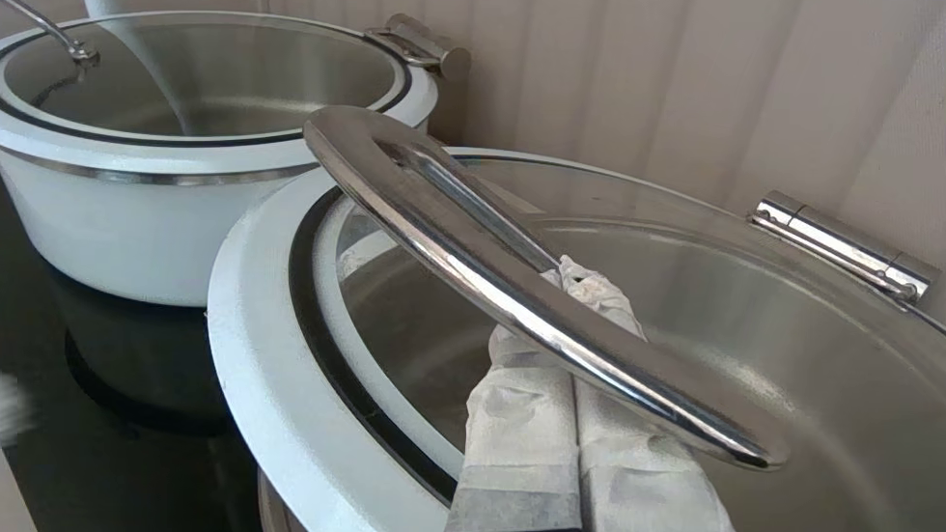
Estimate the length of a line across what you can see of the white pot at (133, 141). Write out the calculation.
True size ≈ 28.5 cm
Edge pixels: (27, 229), (283, 17)
Apparent size = √((283 − 27)² + (229 − 17)²) = 332 px
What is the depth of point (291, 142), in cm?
39.2
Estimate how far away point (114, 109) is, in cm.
52.3
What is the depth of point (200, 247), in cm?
40.7
